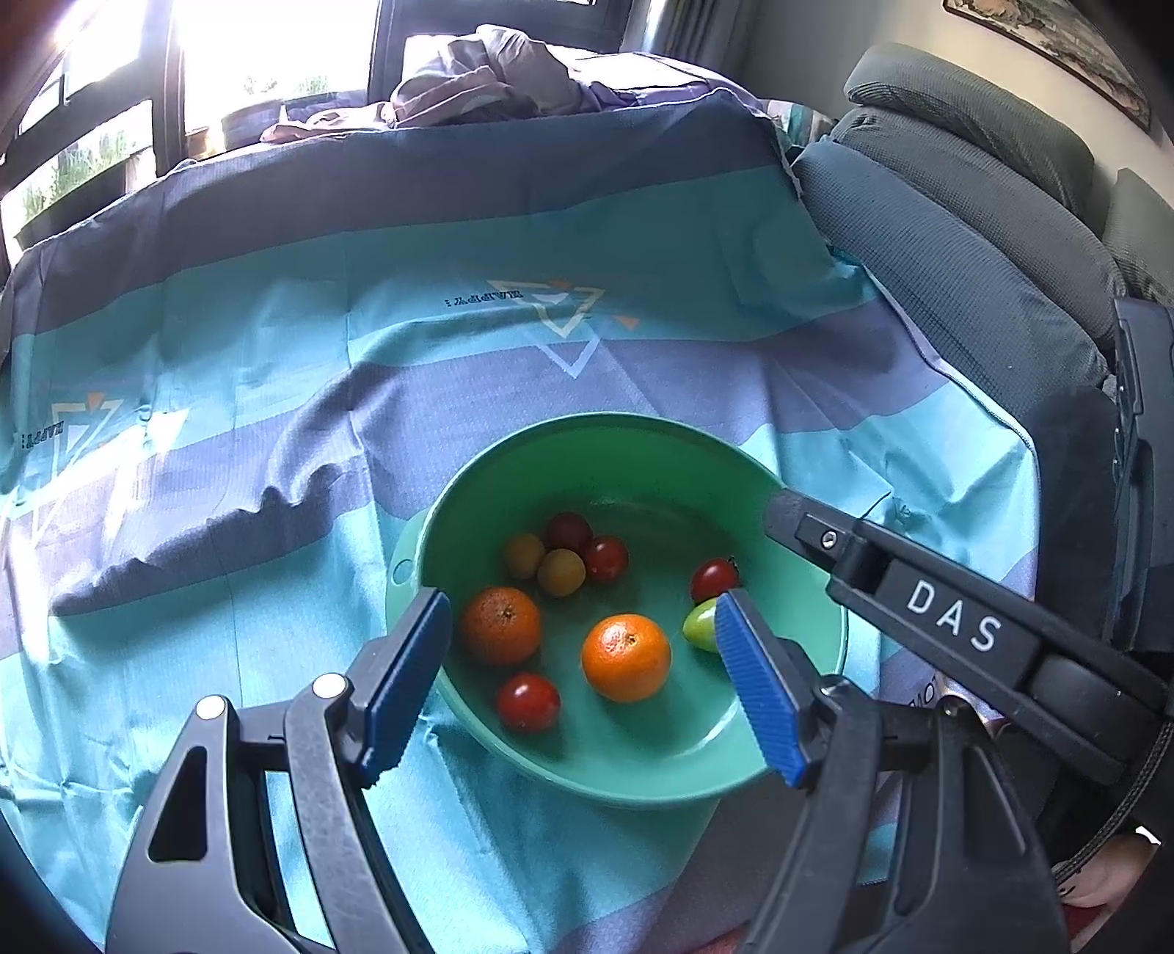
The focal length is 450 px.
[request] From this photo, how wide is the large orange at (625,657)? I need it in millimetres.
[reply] about 43 mm
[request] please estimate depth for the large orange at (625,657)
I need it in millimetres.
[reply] about 196 mm
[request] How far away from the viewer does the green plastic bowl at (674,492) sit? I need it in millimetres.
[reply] about 279 mm
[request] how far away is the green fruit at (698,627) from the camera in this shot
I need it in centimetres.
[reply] about 23.0 cm
